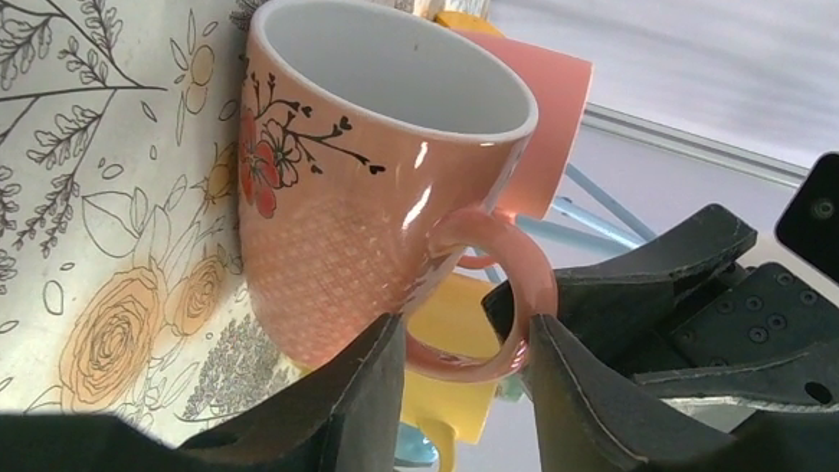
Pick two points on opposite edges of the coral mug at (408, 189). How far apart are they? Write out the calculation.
Real size ≈ 7.5 cm
Edge pixels: (242, 189), (501, 189)
Size in the image = 501 - 242 = 259 px
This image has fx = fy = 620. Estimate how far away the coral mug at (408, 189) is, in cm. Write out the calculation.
Distance = focal length · real size / size in the image = 620 · 7.5 / 259 = 18.0 cm
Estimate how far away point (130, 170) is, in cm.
13.8
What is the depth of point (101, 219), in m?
0.133
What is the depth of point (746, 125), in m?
0.865
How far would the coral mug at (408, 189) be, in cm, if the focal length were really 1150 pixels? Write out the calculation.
Distance = focal length · real size / size in the image = 1150 · 7.5 / 259 = 33.3 cm
